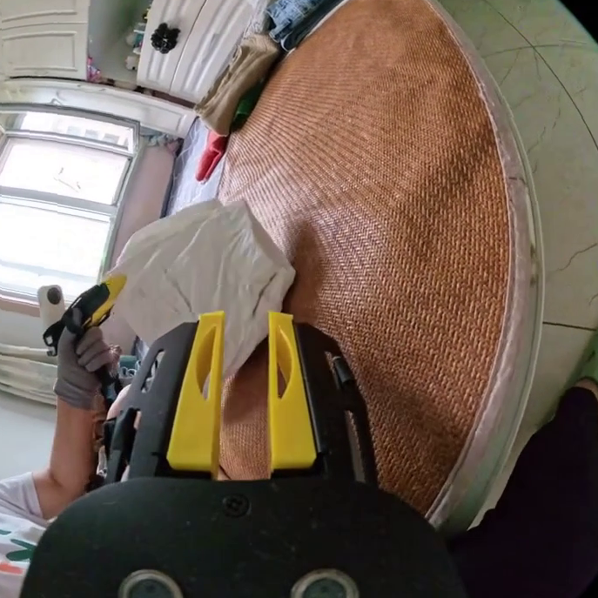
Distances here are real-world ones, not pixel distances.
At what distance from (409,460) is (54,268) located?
2.603 metres

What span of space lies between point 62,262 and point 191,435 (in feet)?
8.278

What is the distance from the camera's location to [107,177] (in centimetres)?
164.3

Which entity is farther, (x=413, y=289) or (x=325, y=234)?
(x=325, y=234)

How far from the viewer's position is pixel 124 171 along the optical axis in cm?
171.1

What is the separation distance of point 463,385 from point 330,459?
92 mm

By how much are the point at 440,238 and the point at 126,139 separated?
2.380m

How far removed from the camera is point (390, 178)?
0.586ft

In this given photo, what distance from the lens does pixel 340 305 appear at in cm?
19.1

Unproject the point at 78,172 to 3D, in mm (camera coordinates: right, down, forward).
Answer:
(-1907, -1221, 1471)

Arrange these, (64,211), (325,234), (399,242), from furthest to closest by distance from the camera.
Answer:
1. (64,211)
2. (325,234)
3. (399,242)

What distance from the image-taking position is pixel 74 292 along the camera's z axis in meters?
1.579

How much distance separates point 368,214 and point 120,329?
2.064m

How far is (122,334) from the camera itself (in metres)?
1.618

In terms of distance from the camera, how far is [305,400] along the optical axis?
76 millimetres

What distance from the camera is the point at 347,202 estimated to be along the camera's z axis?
0.213 metres

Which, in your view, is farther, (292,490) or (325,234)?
(325,234)

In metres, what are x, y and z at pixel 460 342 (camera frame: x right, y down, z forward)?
(0.088, 0.021, 0.117)

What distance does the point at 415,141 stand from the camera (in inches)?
6.44

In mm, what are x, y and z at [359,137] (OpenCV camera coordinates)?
(64, -158, 215)

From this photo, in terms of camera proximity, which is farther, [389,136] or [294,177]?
[294,177]

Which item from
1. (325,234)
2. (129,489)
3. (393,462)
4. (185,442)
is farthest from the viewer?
(325,234)
